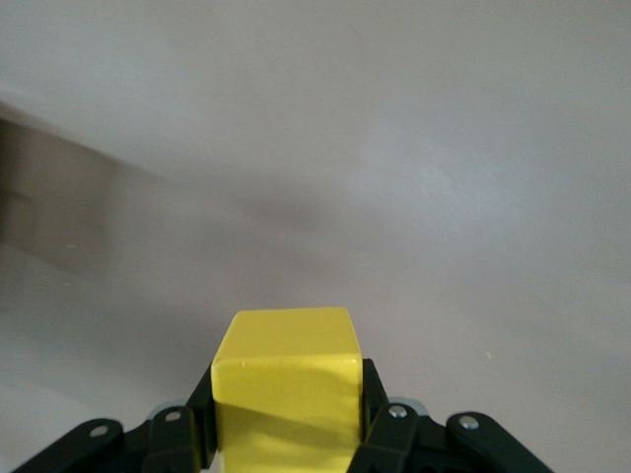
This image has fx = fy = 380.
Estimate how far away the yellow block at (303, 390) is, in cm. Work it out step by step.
Real span ≈ 4.9 cm
Opposite edges: (213, 390), (361, 390)
Span in pixels = 361 - 213 = 148 px
Depth = focal length × real span / span in pixels = 380 × 4.9 / 148 = 12.6 cm
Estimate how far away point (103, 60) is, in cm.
46.8
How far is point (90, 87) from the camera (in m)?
0.47
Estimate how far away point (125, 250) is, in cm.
49.9
